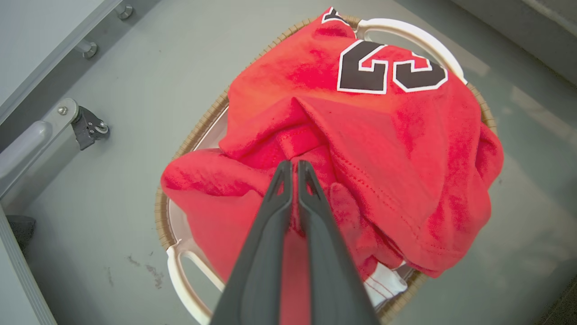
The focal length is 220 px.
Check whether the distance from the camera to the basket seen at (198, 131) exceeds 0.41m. nope
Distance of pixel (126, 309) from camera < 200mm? nope
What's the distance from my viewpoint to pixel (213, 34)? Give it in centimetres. around 41.5cm
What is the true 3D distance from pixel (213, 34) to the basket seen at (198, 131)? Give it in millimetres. around 294mm
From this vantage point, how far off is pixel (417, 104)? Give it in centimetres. around 16.5cm
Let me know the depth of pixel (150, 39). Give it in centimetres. around 43.4cm
